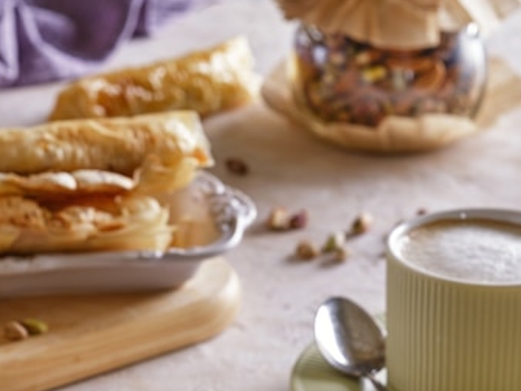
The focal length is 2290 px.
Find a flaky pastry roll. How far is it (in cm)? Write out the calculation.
Pixel: (166, 86)
Edges: (55, 104), (255, 72)
Apparent size = √((255 − 55)² + (104 − 72)²) = 203 px
Physical size ≈ 11.9 cm
Depth = focal length × physical size / apparent size = 2290 × 11.9 / 203 = 134.2 cm
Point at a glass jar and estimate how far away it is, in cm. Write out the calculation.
Pixel: (386, 78)
Edges: (290, 78), (486, 76)
Apparent size = √((486 − 290)² + (78 − 76)²) = 196 px
Physical size ≈ 10.9 cm
Depth = focal length × physical size / apparent size = 2290 × 10.9 / 196 = 127.4 cm
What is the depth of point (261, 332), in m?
1.080
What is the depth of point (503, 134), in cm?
135.2
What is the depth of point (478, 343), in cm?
92.3
